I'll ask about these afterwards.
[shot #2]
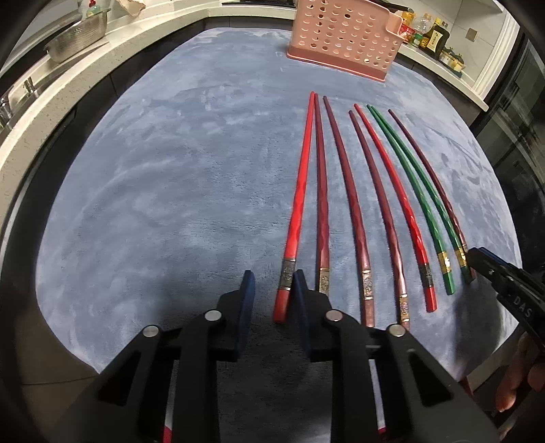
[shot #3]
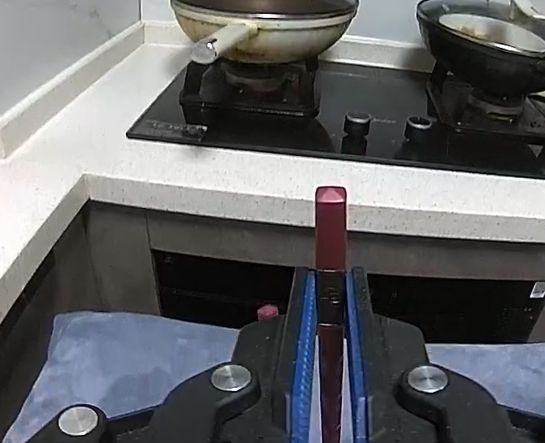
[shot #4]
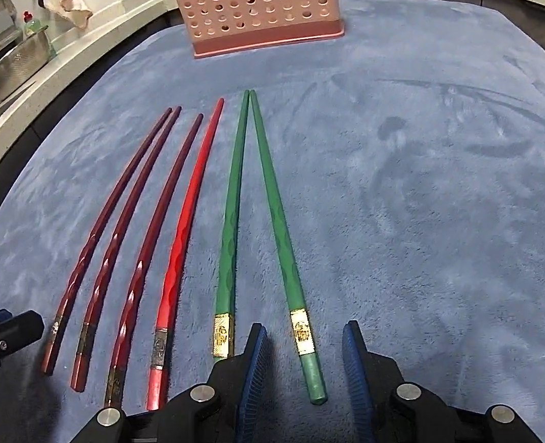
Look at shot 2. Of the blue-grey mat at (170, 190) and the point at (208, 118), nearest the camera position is the blue-grey mat at (170, 190).
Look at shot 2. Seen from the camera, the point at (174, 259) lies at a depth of 4.8 inches.
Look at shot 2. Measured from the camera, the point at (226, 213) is 5.5 inches away.
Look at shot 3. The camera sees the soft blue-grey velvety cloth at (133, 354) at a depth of 18.1 inches.
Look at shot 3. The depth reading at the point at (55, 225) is 21.9 inches.
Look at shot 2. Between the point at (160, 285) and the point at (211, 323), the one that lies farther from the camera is the point at (160, 285).
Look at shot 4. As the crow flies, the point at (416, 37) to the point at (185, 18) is 10.6 inches.
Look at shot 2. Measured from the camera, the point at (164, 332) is 2.6 inches away.
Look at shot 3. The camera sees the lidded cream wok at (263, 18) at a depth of 26.5 inches.
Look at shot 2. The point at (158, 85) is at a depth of 8.2 inches.
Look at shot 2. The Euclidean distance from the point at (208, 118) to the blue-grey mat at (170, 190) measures 3.5 inches.
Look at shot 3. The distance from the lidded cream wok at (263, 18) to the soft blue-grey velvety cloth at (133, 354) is 19.1 inches.
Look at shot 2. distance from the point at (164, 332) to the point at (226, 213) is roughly 3.5 inches
